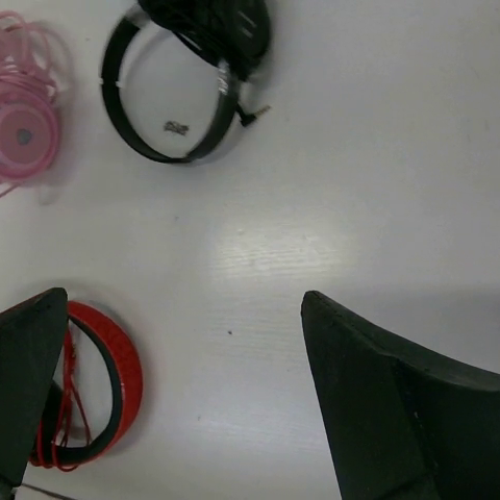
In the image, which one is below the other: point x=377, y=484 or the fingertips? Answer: Point x=377, y=484 appears below the fingertips in the image.
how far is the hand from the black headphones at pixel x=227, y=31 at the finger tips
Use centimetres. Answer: Close to 24.2 cm.
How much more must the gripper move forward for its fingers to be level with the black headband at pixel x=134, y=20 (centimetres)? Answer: 31.8 cm forward.
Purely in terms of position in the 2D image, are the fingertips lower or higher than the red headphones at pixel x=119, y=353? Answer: In the 2D image, the fingertips appear higher than the red headphones at pixel x=119, y=353.
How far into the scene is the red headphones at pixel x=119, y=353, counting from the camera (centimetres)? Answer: About 38.2 cm.
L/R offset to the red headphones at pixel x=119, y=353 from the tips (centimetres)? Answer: 6.9 cm to the left, approximately.
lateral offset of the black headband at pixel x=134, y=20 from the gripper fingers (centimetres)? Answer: 5.5 cm to the left, roughly.
